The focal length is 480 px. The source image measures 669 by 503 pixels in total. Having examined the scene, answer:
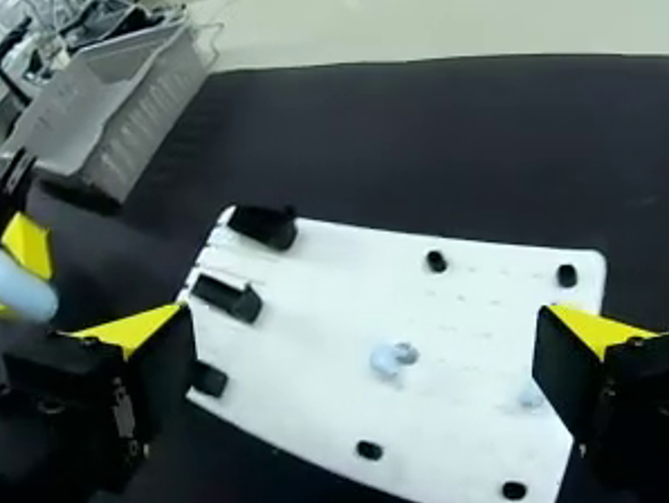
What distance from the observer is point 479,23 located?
156.2 centimetres

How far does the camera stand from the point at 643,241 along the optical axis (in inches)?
9.19

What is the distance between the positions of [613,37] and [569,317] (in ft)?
5.087

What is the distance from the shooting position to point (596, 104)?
0.955ft

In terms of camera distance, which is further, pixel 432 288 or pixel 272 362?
pixel 272 362

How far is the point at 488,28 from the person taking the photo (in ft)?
4.981

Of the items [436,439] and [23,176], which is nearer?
[436,439]

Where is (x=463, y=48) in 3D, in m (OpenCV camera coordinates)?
(0.456, -0.710, 1.525)

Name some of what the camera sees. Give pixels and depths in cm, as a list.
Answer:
- board [452,297]: 27.4 cm

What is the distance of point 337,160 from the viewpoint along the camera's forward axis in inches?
14.96

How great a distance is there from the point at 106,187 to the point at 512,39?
4.739 feet

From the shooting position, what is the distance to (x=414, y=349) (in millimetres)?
265

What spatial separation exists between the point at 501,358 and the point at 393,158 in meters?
0.177

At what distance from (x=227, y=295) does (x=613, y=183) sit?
10.41 inches

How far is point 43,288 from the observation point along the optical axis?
8.50 inches

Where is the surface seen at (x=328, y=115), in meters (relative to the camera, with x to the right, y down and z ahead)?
(-0.006, -0.121, 0.415)

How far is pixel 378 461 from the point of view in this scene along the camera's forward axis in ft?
0.801

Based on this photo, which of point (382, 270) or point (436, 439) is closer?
point (436, 439)
